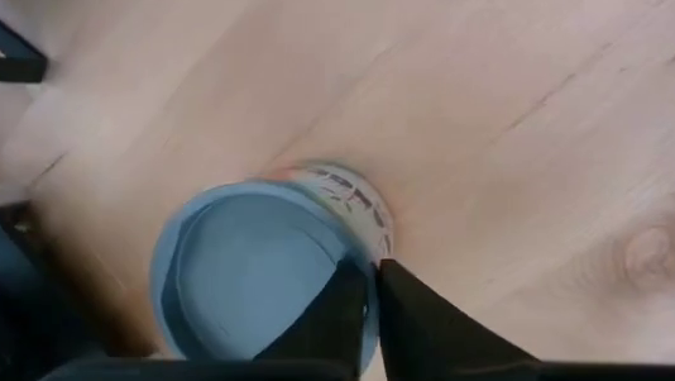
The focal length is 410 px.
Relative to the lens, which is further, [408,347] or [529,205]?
[529,205]

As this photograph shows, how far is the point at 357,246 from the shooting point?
0.100 meters

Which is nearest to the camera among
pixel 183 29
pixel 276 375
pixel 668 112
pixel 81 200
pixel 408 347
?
pixel 276 375

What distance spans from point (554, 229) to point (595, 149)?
2.8 centimetres

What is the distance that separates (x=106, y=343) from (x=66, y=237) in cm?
5.3

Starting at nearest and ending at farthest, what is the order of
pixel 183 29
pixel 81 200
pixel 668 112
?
pixel 668 112, pixel 183 29, pixel 81 200

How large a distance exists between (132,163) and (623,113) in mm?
180

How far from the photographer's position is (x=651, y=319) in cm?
13.7

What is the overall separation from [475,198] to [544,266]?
3.3cm

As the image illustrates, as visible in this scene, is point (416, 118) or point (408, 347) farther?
point (416, 118)

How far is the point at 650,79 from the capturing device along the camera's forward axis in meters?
0.124

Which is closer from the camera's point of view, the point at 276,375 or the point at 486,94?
the point at 276,375

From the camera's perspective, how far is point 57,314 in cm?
17.1

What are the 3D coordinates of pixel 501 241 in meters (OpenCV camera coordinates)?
(0.057, 0.018, 0.143)

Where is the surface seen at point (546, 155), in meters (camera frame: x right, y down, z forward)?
(0.068, -0.011, 0.134)

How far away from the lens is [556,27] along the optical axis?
5.00 inches

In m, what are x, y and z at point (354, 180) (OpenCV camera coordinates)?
(0.006, -0.003, 0.138)

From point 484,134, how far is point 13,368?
0.210 metres

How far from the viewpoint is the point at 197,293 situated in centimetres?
11.7

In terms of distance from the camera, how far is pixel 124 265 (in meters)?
0.182

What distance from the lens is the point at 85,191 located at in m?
0.179

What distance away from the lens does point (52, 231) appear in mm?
187
